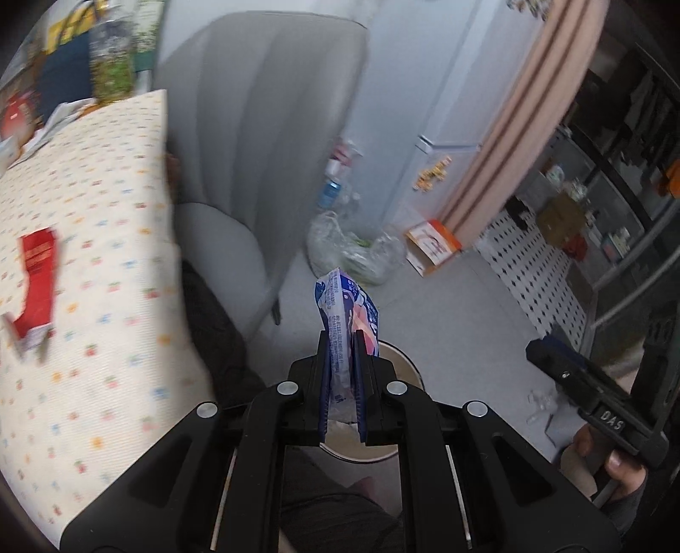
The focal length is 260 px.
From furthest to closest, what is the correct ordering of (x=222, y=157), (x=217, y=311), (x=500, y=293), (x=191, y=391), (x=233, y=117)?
(x=500, y=293)
(x=222, y=157)
(x=233, y=117)
(x=217, y=311)
(x=191, y=391)

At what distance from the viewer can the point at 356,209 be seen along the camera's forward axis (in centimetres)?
111.0

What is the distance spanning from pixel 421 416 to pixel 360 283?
3.242 ft

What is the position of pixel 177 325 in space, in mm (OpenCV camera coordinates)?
(-105, 34, 143)

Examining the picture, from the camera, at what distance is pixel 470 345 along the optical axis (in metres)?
1.046

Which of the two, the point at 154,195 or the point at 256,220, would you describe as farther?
the point at 256,220

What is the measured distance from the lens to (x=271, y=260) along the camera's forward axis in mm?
473

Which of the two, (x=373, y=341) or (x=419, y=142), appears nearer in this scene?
(x=373, y=341)

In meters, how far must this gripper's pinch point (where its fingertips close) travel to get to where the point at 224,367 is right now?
0.229

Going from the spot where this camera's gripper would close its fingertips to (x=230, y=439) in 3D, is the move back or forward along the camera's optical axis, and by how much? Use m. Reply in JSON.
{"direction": "back", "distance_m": 0.068}

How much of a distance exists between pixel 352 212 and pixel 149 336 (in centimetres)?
103.7

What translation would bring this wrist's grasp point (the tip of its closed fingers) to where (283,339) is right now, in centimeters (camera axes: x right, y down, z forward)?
(-19.7, 20.0, 74.9)

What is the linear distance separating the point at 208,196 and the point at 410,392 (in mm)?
619

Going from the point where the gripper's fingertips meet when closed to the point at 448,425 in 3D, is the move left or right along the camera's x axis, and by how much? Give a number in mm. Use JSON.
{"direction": "right", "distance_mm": 33}

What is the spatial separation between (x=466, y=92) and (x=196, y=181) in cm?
79.4

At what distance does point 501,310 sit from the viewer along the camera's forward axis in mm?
1211

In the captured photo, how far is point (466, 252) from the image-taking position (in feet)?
4.564

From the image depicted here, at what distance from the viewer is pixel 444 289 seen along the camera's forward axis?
1190 millimetres

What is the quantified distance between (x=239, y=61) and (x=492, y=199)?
3.702 ft

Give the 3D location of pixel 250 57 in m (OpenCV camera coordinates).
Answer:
(-0.168, -0.406, 0.348)

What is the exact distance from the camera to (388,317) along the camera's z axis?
102.7 centimetres

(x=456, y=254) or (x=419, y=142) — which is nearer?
(x=419, y=142)

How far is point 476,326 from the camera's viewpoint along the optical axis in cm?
111.1

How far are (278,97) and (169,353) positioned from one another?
0.411 m

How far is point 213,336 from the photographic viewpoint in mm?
317

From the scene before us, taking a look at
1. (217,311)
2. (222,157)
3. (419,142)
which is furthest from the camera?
(419,142)

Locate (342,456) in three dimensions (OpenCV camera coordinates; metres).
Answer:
(0.005, 0.309, 0.360)
